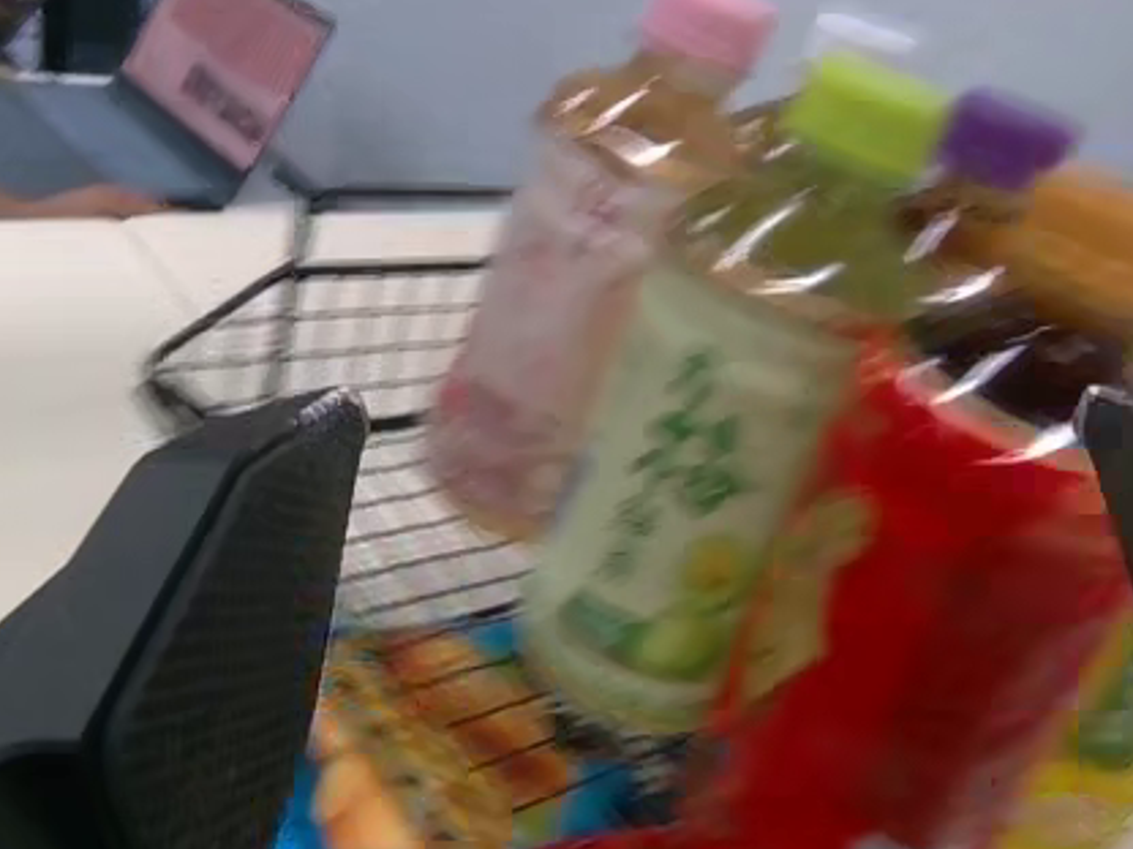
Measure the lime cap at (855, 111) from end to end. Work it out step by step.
Actual span: about 2.7 cm
Edges: (805, 88), (930, 147)
Apparent span = sqrt((930 - 805)^2 + (147 - 88)^2) = 138 px
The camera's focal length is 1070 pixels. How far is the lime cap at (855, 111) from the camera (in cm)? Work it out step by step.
Depth = focal length * actual span / apparent span = 1070 * 2.7 / 138 = 20.9 cm
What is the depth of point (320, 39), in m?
1.118
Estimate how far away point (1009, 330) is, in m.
0.178
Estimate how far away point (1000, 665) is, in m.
0.169
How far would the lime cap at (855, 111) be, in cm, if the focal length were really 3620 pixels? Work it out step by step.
Depth = focal length * actual span / apparent span = 3620 * 2.7 / 138 = 70.8 cm
